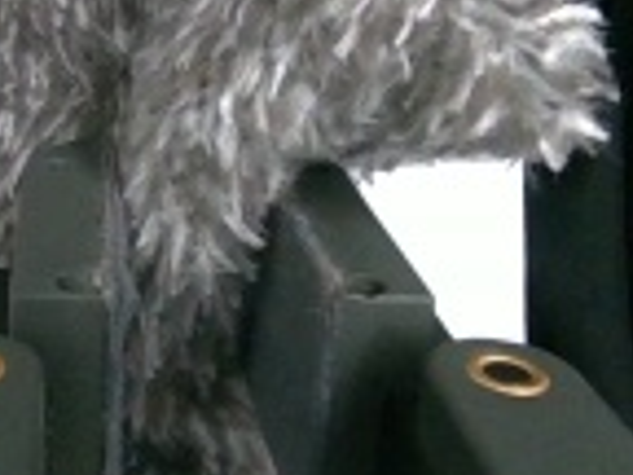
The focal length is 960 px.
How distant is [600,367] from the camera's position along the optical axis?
10.50 inches

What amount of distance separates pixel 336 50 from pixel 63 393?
4.0 cm

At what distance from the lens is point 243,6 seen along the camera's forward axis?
0.299 feet

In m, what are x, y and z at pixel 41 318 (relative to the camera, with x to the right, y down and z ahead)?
(-0.022, 0.007, 0.073)

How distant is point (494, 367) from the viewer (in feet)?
0.25

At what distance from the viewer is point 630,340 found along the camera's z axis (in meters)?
0.27

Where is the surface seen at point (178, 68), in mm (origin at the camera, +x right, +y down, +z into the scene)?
(-14, -17, 92)

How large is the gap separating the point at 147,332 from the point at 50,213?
0.02 m

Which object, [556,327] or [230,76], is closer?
[230,76]

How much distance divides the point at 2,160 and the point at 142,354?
2.8 centimetres

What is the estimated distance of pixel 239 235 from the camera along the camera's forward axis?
92mm

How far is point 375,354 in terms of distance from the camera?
79 millimetres

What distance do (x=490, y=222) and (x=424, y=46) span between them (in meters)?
0.09

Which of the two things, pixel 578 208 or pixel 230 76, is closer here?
pixel 230 76

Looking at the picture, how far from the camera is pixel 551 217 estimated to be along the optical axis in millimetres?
273

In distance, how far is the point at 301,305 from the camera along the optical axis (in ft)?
0.27

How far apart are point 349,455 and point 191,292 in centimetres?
2.3

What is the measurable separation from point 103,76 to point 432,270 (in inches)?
3.33

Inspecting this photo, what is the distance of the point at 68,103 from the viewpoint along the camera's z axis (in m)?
0.10

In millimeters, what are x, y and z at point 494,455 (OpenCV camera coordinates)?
(11, 14, 67)
